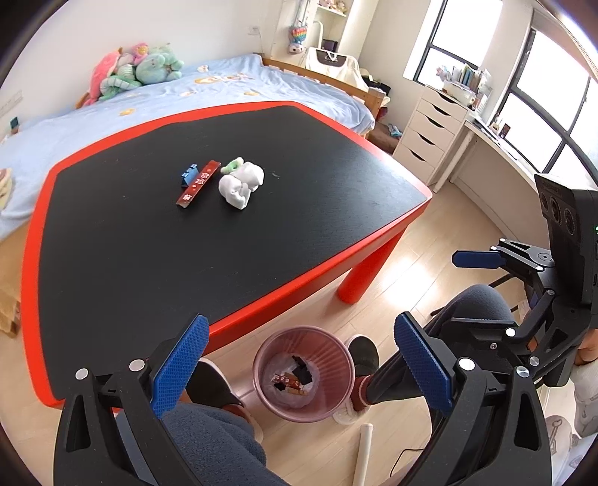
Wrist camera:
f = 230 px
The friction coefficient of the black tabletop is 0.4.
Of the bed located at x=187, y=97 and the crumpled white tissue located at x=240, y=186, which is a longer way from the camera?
The bed.
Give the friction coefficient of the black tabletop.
The friction coefficient of the black tabletop is 0.4.
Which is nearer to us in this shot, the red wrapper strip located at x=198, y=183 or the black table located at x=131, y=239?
The black table.
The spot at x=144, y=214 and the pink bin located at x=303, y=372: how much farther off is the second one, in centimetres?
~33.7 cm.
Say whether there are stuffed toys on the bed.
Yes, there are stuffed toys on the bed.
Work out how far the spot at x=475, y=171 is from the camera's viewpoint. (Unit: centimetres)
~146.9 cm.
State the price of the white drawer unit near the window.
Can't tell from the photo
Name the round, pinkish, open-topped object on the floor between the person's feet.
A trash bin
